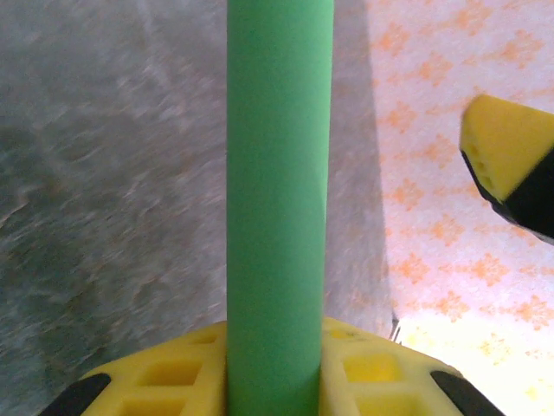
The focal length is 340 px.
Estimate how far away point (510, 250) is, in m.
0.569
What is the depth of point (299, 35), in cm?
5.8
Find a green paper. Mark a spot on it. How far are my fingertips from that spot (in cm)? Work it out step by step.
Where the fingertips would meet: pixel (277, 335), depth ~ 9.4 cm
Green paper: pixel (280, 41), depth ~ 5.7 cm
Ahead = object depth - fingertip depth = 5.7 - 9.4 = -3.7 cm
Right of the fingertips ~ 0.0 cm
Down from the fingertips ~ -6.3 cm
Distance = sqrt(ahead**2 + right**2 + down**2) = sqrt((-3.7)**2 + 0.0**2 + (-6.3)**2) = 7.3 cm
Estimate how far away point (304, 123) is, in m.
0.060
